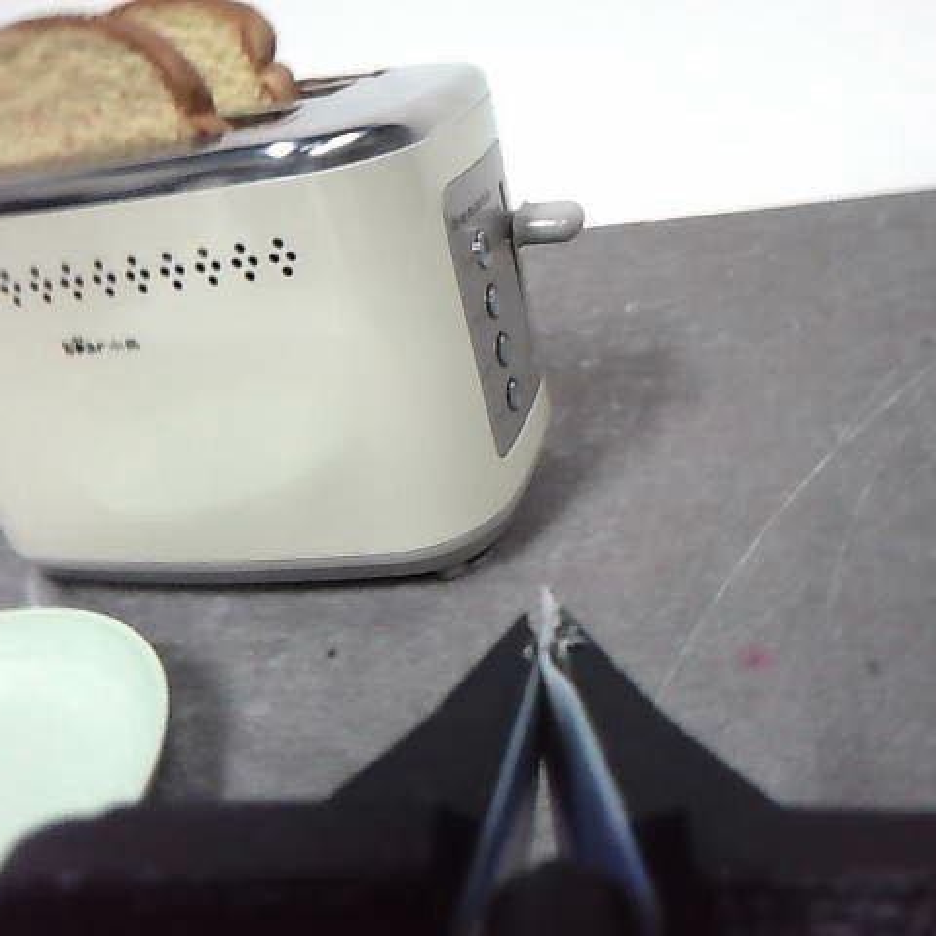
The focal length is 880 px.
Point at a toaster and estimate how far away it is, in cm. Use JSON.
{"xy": [217, 351], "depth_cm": 31.1}
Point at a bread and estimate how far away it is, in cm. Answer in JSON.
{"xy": [53, 90], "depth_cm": 30.5}
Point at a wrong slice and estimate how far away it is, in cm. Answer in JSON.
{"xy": [217, 41], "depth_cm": 35.6}
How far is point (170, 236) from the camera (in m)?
0.290
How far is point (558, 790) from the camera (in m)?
0.111
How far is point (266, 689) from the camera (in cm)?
33.0
